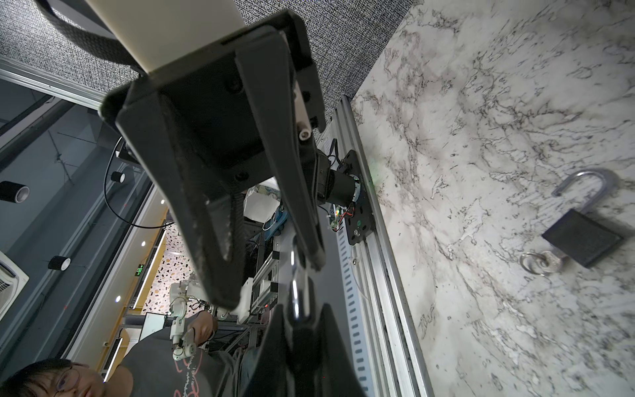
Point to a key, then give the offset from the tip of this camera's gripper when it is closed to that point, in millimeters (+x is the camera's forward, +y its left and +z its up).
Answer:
[551,263], offset (82, -195, -4)

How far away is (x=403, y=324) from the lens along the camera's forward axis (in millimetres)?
286

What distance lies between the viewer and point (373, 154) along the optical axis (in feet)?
1.455

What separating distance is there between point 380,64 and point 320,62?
161mm

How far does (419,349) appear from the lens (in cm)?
26.6

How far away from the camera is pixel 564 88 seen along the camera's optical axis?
0.201 metres

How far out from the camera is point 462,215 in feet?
0.836

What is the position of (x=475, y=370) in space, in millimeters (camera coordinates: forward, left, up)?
(209, -158, -159)

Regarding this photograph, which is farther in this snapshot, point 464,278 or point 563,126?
point 464,278

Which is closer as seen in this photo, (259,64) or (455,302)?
(259,64)

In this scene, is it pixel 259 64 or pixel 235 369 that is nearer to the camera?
pixel 259 64

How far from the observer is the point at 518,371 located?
0.183 metres

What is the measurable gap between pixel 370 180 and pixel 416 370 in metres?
0.271

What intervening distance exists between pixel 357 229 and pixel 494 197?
0.220 meters

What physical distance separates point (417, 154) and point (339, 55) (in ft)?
1.229

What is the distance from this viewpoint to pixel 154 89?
0.086m

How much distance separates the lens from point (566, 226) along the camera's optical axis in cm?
17.1

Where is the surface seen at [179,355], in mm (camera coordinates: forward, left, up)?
(822, 479, -572)
